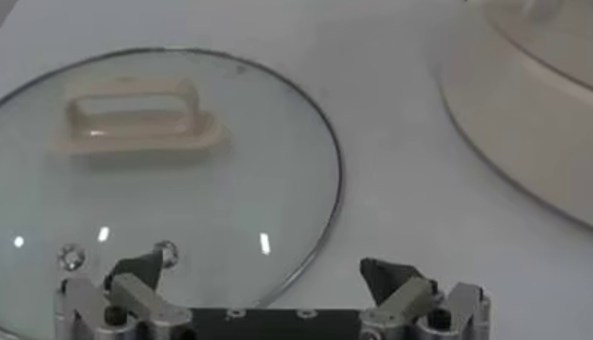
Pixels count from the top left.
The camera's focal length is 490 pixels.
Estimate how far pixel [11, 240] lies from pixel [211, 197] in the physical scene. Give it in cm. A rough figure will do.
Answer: 12 cm.
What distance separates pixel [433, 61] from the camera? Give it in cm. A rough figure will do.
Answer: 43 cm.
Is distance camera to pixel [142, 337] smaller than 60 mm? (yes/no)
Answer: No.
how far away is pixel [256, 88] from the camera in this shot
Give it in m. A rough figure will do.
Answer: 0.38 m.
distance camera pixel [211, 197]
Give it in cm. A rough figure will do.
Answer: 30 cm.
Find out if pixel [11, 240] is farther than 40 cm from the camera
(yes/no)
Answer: No.
